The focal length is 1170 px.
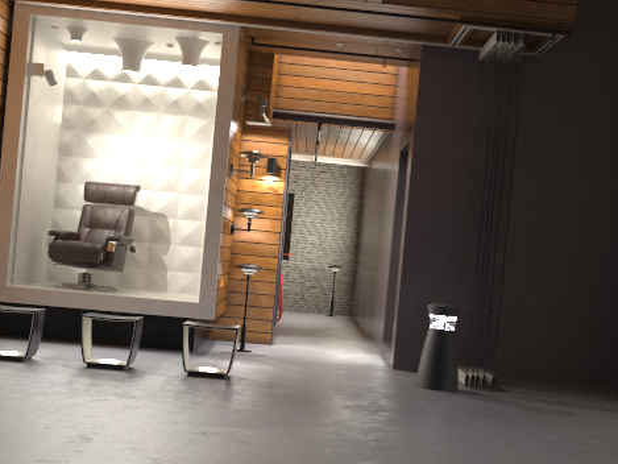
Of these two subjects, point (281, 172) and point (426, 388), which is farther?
point (281, 172)

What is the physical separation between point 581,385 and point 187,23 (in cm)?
493

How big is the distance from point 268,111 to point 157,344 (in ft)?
9.73

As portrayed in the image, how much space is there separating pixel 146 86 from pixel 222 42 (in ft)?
6.28

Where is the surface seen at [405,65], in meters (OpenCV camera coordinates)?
(1.01, -1.75, 12.28)

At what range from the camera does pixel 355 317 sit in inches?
747

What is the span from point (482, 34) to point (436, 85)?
753mm

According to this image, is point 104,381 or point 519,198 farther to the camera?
point 519,198

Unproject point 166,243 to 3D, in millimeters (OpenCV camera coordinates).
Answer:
(-1485, 120, 12348)

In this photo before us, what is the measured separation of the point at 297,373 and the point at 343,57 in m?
3.92

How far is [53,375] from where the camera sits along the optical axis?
323 inches

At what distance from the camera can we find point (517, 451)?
254 inches

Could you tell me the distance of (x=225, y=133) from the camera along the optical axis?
10.7 metres

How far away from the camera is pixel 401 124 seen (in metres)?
12.6

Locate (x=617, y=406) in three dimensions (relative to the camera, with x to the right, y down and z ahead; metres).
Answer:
(2.47, 1.40, 9.20)

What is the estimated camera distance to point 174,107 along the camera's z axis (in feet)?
40.6

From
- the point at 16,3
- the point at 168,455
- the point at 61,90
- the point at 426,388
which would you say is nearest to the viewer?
the point at 168,455

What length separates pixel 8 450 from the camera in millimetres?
5300

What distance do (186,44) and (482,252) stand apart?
3550 mm

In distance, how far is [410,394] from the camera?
882 centimetres

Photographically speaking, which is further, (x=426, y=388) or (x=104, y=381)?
(x=426, y=388)

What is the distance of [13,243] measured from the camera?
1080cm

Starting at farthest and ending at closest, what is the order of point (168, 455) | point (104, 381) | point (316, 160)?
1. point (316, 160)
2. point (104, 381)
3. point (168, 455)
